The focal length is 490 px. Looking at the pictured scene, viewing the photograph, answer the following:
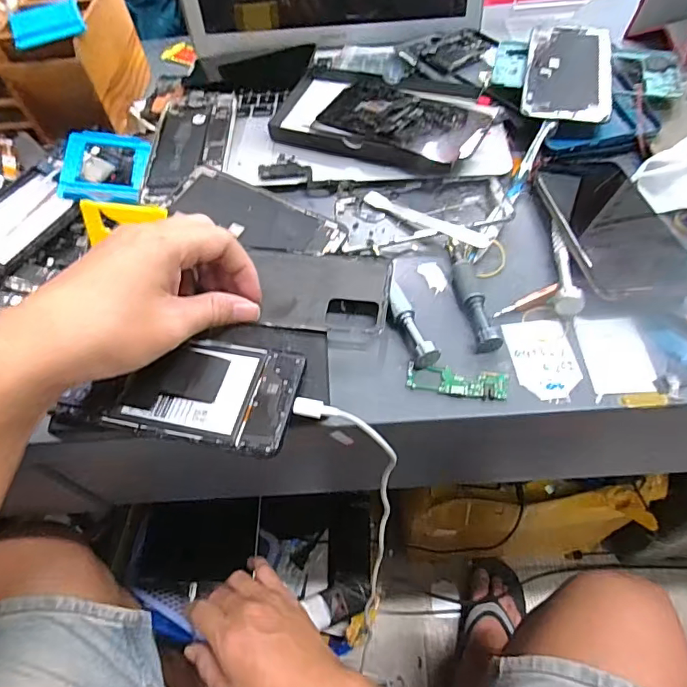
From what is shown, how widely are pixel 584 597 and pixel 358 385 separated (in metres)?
0.324

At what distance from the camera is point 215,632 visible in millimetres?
409

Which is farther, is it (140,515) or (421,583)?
(421,583)

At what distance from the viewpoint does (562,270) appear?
0.352 meters

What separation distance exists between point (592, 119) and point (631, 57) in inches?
5.37

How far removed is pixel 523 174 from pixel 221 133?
11.11 inches

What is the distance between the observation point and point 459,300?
0.352 m

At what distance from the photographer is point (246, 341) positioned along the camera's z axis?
1.083 feet

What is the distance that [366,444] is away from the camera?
2.503ft

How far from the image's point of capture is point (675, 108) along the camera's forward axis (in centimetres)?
43.8

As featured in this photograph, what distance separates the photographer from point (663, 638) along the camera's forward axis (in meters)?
0.414

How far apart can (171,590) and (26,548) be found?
281mm

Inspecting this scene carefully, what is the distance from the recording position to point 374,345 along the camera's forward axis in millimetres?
342

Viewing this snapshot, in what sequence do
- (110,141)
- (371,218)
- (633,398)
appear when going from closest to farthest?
(633,398)
(371,218)
(110,141)

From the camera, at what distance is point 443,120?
16.67 inches

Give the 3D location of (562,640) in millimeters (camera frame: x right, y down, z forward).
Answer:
(201, 272, 447)

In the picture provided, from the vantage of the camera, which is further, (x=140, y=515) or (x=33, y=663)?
(x=140, y=515)

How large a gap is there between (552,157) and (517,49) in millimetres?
141

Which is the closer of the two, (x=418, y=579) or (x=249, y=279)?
(x=249, y=279)

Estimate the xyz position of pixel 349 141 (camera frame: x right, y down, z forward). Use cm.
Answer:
(0.6, -18.1, 43.7)

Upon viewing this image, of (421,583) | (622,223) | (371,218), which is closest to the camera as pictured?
(371,218)

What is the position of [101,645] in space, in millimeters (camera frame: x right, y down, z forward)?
(-230, 287, 462)

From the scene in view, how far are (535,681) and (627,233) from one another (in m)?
0.568
